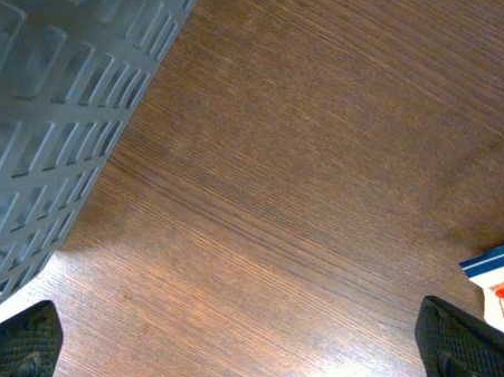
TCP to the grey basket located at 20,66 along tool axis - 2.0 inches.
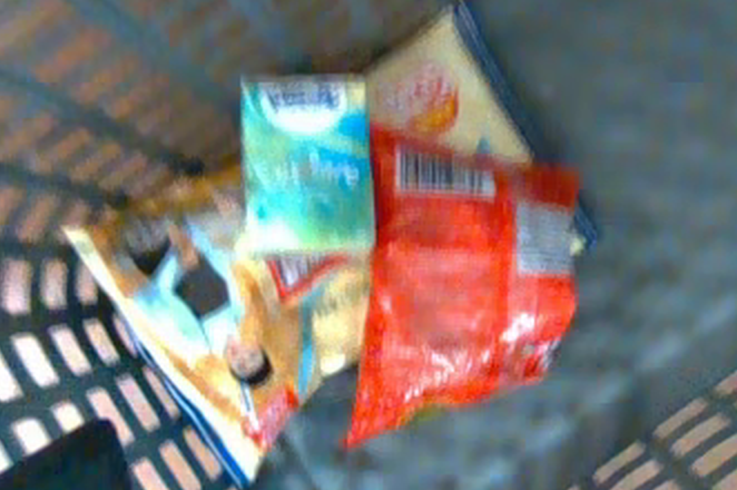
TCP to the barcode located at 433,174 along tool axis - 8.4 inches.
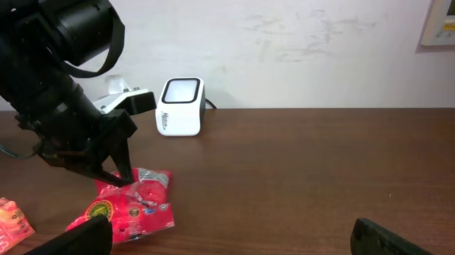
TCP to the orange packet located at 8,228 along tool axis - 5.6 inches.
